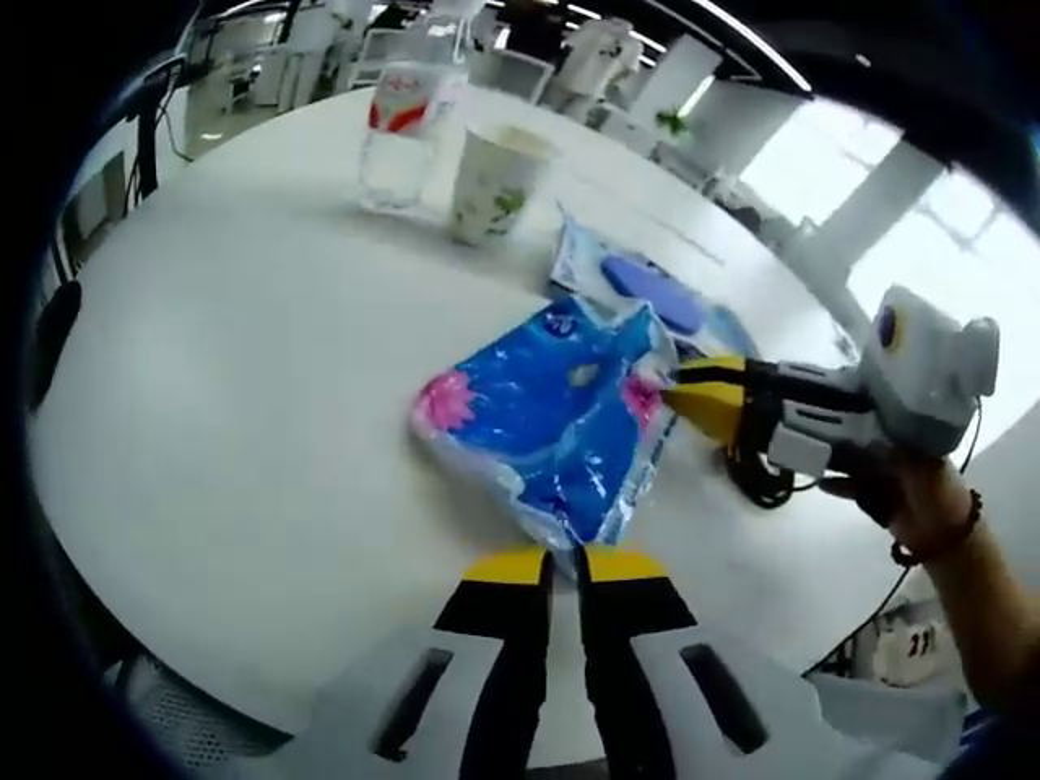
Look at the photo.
For the blue tissue pack near <545, 415>, the width is 0.111 m.
The picture puts the blue lid near <642, 285> at a depth of 0.273 m.
The camera is separated from the blue tissue pack near <545, 415> by 0.161 m.
In camera coordinates, the paper cup near <496, 187> has a depth of 0.181 m.
